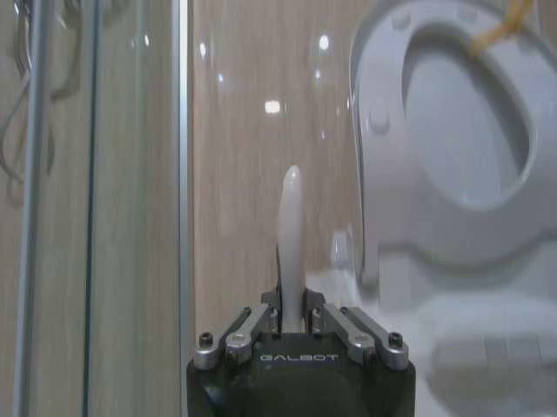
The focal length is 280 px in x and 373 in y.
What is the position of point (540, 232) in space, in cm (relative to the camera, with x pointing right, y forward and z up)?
(42.1, 45.1, -2.1)

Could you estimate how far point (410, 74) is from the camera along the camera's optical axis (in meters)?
0.568

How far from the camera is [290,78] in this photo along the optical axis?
777 mm

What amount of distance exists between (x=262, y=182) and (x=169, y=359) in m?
0.384

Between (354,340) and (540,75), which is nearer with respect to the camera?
(354,340)

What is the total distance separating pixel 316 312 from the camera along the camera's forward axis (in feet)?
0.571

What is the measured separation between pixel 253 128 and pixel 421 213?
46.2 cm

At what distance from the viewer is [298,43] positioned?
2.597 feet

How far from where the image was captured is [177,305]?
658mm

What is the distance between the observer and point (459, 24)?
56.0 centimetres

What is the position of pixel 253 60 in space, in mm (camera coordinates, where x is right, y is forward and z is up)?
(-77, 786, 326)

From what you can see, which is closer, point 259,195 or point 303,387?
point 303,387

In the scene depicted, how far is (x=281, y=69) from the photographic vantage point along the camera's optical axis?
781mm

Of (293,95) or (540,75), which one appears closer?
(540,75)

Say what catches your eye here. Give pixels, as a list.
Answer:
- toilet brush (290, 235)

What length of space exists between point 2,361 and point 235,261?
0.591 meters

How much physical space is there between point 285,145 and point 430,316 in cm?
46.6

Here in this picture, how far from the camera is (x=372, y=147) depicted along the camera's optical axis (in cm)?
46.2
